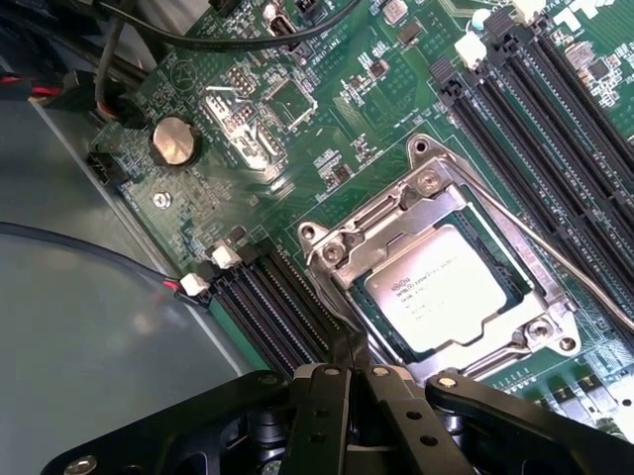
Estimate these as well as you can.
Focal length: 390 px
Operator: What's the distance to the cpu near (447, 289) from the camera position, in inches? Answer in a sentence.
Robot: In this image, the depth of the cpu near (447, 289) is roughly 5.9 in.
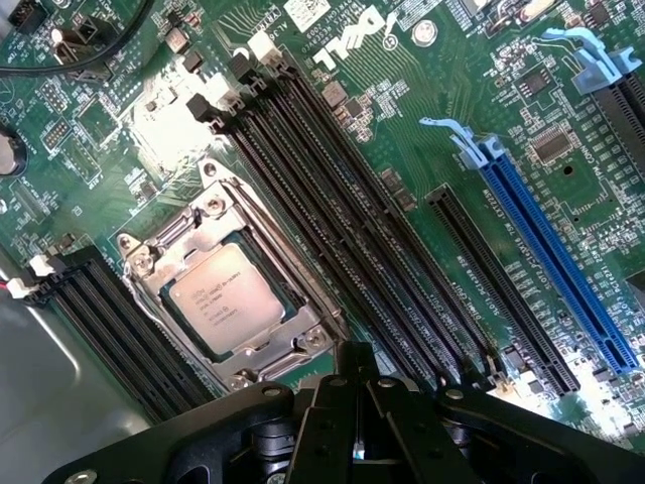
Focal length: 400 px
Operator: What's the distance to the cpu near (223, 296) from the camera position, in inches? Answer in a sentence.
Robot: In this image, the depth of the cpu near (223, 296) is roughly 6.6 in.
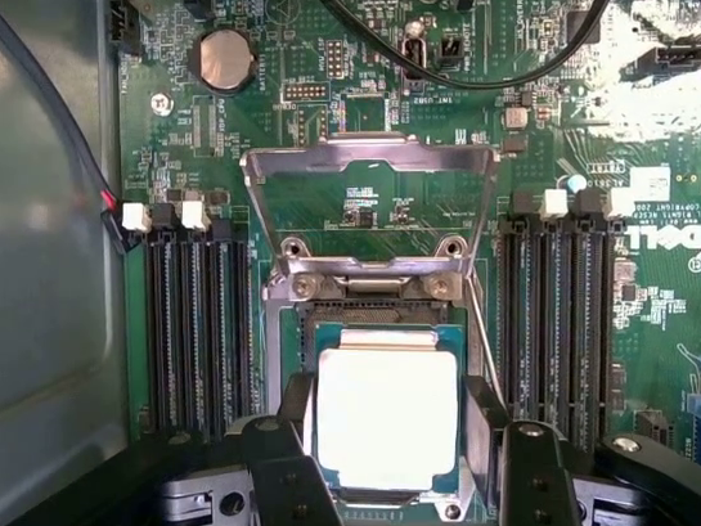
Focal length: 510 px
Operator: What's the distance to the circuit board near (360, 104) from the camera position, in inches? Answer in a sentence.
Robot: In this image, the depth of the circuit board near (360, 104) is roughly 6.9 in.
